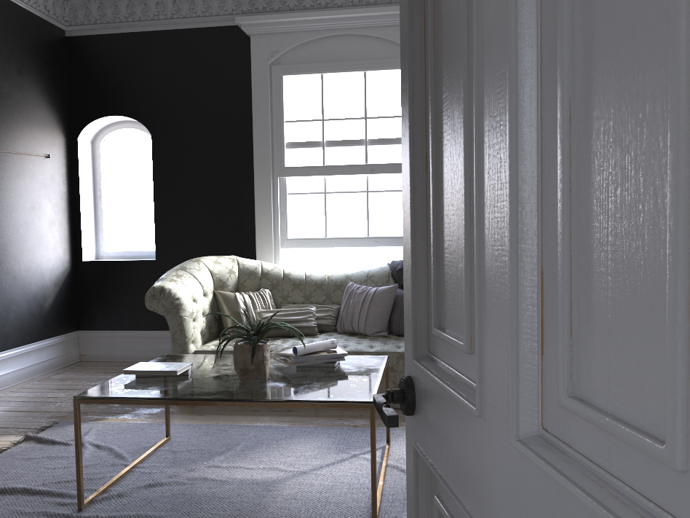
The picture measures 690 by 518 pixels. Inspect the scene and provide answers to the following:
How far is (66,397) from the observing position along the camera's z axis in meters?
5.34

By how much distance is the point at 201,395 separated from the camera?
9.94 ft

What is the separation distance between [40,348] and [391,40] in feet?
14.9

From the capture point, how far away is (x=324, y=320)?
18.6 ft

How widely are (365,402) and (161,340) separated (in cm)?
444

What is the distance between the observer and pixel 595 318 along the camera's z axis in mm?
620

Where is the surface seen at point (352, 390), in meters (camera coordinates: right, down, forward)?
(0.04, 0.63, 3.08)

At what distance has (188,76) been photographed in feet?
22.0

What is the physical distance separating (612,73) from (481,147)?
283mm

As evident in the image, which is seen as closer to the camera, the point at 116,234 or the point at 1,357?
the point at 1,357

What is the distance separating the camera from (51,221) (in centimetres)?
651

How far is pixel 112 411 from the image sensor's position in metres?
4.87

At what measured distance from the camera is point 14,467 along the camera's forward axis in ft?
12.1

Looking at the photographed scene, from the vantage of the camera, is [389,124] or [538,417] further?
[389,124]

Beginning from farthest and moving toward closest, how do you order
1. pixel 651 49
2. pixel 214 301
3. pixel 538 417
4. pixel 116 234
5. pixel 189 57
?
pixel 116 234 → pixel 189 57 → pixel 214 301 → pixel 538 417 → pixel 651 49

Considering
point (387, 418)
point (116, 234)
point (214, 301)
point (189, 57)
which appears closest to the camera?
point (387, 418)

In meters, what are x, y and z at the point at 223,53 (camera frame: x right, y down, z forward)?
(-1.25, -2.10, 6.64)

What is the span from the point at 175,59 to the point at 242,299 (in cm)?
278

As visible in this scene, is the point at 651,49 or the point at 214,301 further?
the point at 214,301

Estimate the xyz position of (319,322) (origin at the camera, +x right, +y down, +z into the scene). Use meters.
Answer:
(-0.22, 0.56, 5.66)

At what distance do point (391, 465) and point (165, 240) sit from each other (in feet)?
13.4

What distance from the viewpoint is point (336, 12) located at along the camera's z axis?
6.23 meters

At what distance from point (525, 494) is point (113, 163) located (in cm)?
715
